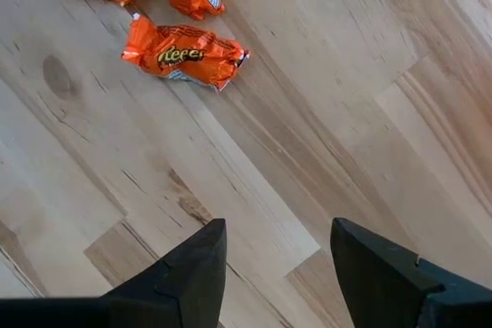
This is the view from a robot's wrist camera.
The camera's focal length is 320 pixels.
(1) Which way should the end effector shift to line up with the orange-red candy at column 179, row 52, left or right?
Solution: For the orange-red candy at column 179, row 52, it's left.
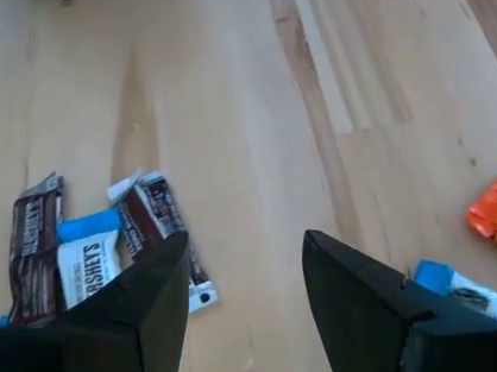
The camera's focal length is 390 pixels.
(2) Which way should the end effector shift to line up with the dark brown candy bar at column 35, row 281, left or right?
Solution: For the dark brown candy bar at column 35, row 281, it's left.
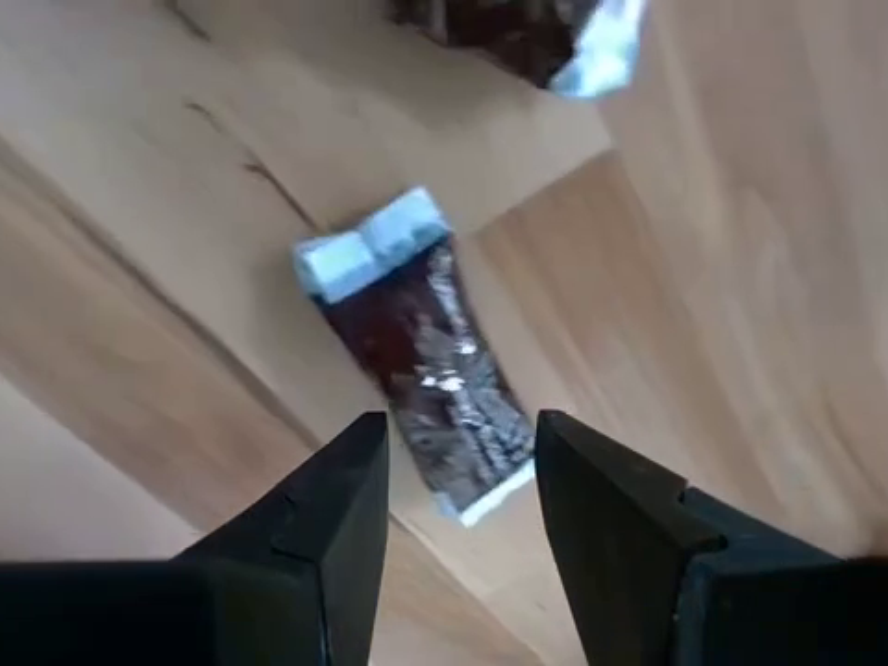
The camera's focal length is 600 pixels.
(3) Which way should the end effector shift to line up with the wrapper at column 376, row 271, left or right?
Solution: For the wrapper at column 376, row 271, it's left.
